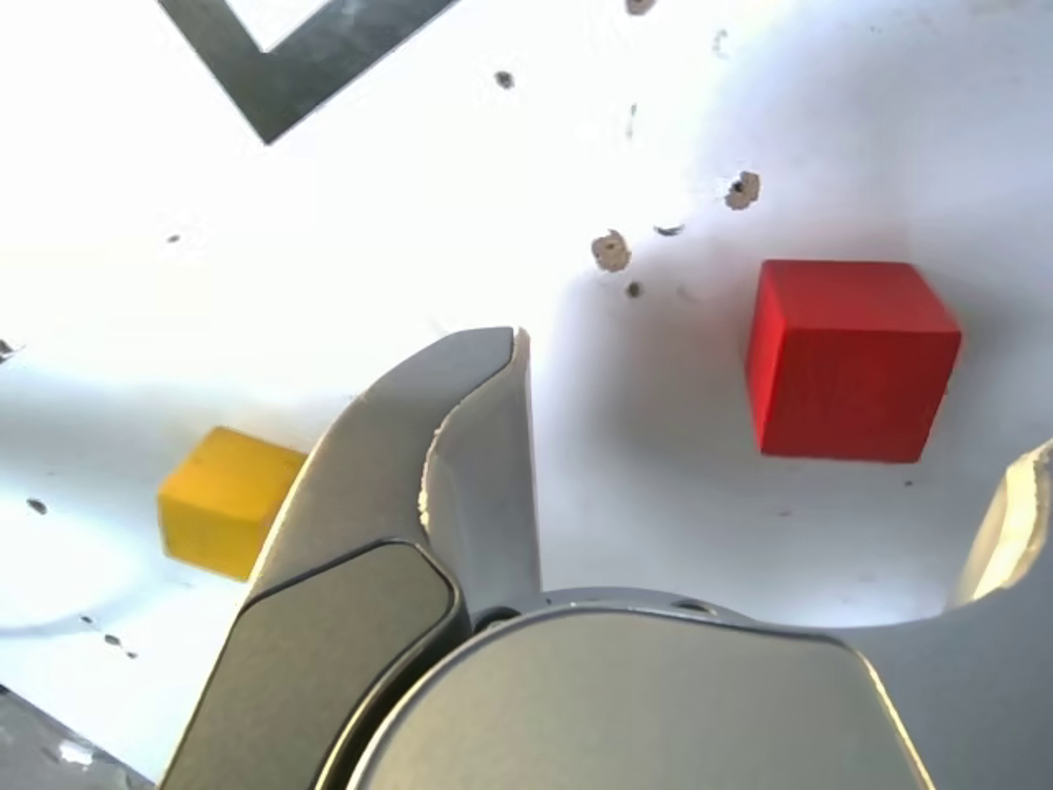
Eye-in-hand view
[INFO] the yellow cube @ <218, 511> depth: 23.5 cm
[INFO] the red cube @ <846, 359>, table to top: 4.3 cm
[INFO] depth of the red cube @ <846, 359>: 14.9 cm
